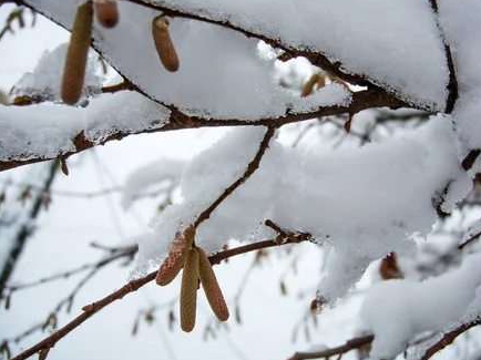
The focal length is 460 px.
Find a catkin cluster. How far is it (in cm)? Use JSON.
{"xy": [192, 278], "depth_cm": 12.5}
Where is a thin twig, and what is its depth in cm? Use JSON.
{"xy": [241, 178], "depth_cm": 14.5}
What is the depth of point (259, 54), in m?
0.141
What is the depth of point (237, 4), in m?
0.124
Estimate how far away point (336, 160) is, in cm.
19.0
